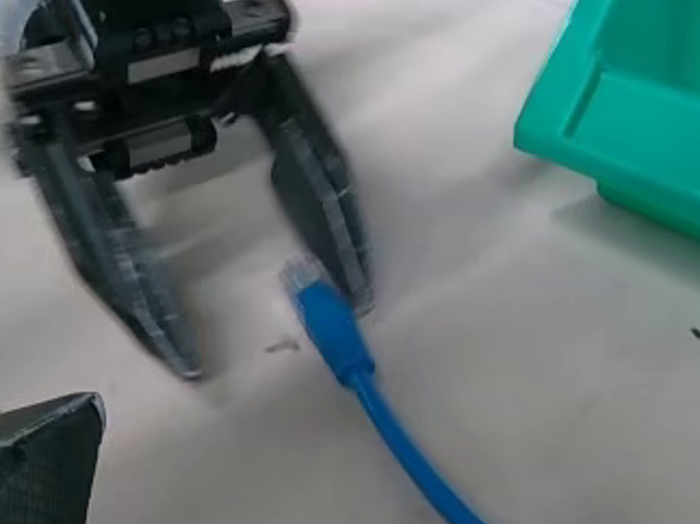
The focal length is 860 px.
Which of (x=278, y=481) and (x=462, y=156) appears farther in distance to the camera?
(x=462, y=156)

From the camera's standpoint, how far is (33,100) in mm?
210

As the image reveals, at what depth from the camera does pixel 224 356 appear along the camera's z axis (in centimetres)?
21.2

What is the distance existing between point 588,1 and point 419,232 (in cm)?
7.5

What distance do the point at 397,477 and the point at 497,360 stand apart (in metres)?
0.042

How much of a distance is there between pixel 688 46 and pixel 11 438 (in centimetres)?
21.1

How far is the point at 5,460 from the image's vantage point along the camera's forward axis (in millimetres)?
74

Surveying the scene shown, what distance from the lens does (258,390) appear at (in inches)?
7.91

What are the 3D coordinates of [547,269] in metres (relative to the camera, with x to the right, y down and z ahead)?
(0.052, 0.002, 0.228)

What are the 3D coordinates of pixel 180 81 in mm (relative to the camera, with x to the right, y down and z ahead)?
(-46, -49, 233)

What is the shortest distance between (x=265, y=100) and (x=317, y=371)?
8.3cm

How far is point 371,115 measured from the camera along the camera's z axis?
0.304 metres

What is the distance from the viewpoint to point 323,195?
0.222m

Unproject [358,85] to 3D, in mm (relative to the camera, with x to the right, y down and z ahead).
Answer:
(3, -66, 325)

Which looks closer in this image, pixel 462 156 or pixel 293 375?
pixel 293 375

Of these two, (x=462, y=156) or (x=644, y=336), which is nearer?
(x=644, y=336)

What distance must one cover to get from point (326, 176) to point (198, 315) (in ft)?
0.165

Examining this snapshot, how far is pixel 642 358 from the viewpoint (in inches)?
7.79

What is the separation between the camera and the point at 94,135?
228 millimetres

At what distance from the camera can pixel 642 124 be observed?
215mm

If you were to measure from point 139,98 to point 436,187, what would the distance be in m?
0.092
